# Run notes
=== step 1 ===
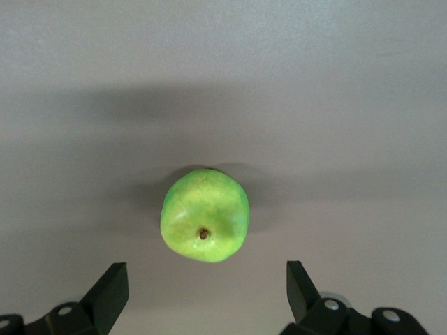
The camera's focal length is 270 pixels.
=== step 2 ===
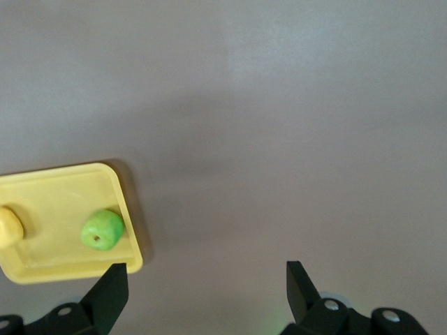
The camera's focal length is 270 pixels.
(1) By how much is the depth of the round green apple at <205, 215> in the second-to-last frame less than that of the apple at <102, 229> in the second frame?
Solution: 31.6 cm
